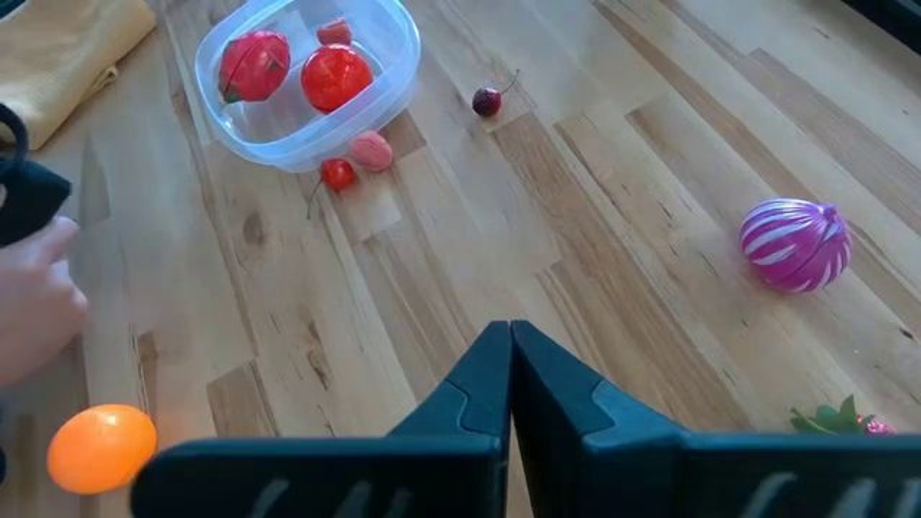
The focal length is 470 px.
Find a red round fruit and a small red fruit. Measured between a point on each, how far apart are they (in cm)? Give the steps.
Red round fruit: pixel (337, 76), depth ≈ 37.0 cm
Small red fruit: pixel (487, 98), depth ≈ 36.6 cm
Difference across the image ≈ 12.0 cm
Depth difference = 37.0 - 36.6 = 0.4 cm
Total distance = sqrt(difference across the image^2 + depth difference^2) = sqrt(12.0^2 + 0.4^2) = 12.0 cm
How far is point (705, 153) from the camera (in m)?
0.33
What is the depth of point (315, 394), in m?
0.31
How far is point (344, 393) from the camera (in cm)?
30.7
